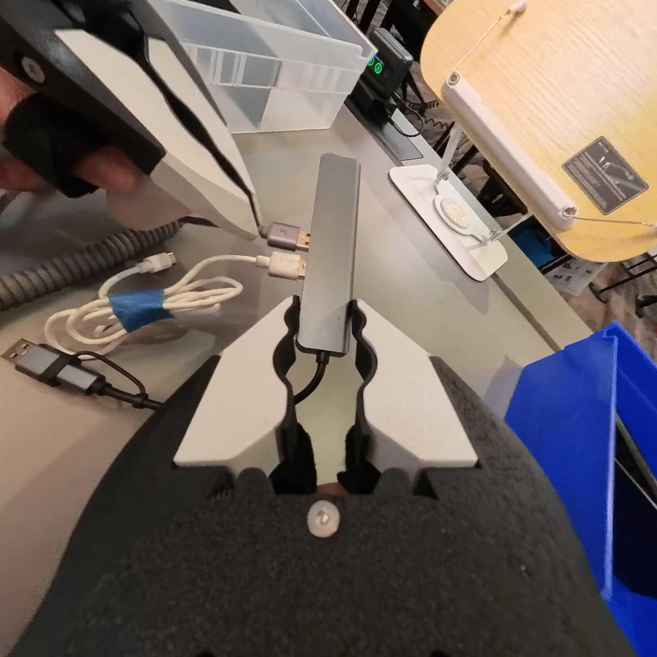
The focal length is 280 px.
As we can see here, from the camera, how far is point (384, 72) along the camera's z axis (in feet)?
1.510

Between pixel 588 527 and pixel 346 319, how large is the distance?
17.4 cm

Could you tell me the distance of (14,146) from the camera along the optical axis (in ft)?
0.333

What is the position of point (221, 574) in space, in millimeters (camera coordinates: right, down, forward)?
(-17, 38, 43)

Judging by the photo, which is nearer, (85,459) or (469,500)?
(469,500)

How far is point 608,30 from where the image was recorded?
26.8 centimetres

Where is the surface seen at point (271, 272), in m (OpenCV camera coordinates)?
(-0.032, -0.031, 0.155)

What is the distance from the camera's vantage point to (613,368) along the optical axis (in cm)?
23.5

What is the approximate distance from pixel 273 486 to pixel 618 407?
0.392m

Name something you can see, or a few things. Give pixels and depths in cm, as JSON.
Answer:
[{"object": "grey hub", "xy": [330, 248], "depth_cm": 16.0}, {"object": "white USB plug", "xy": [284, 266], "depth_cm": 15.4}]

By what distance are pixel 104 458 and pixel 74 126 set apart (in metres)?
0.151

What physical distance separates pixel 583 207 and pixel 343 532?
39.8cm

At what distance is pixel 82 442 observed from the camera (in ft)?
0.471

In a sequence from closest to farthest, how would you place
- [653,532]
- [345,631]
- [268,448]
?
[345,631] → [268,448] → [653,532]

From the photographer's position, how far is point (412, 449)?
2.56 inches

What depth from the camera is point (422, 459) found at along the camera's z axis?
63mm

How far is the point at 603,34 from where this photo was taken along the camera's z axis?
269 mm

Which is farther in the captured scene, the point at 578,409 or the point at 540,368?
the point at 540,368
